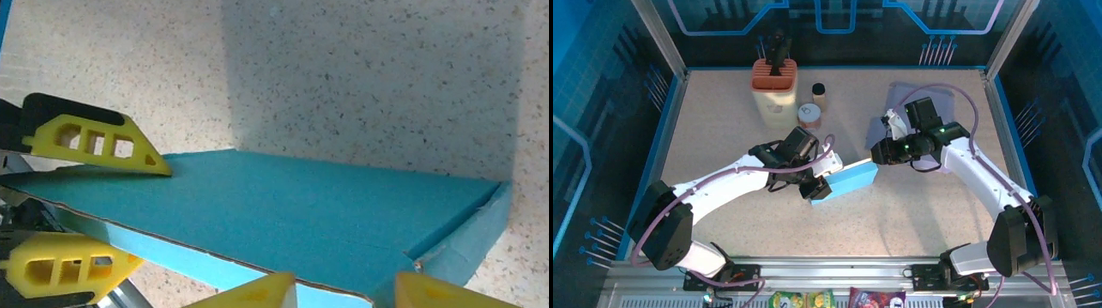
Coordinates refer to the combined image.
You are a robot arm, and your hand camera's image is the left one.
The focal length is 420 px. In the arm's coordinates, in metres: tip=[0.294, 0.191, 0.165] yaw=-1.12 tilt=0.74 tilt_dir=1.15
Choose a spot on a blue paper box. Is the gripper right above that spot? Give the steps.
Blue paper box: at (273, 209)
Going straight down, the gripper lands at: (365, 283)
Gap right in the image ~ -0.065 m
Gap up in the image ~ 0.013 m
Image right, in the arm's axes = (cos(yaw), sin(yaw)) = (cos(-1.12), sin(-1.12)) = (0.436, -0.900)
Image up, in the arm's axes = (-sin(yaw), cos(yaw)) = (0.900, 0.436)
Move = gap right * image right + gap up * image up = -0.065 * (0.436, -0.900) + 0.013 * (0.900, 0.436) = (-0.017, 0.064) m
New position = tip + move = (0.294, 0.191) + (-0.017, 0.064) = (0.277, 0.255) m
Length of the move = sqrt((-0.017)**2 + 0.064**2) = 0.066 m
Lined up (within 0.02 m)? 0.066 >= 0.02, so no
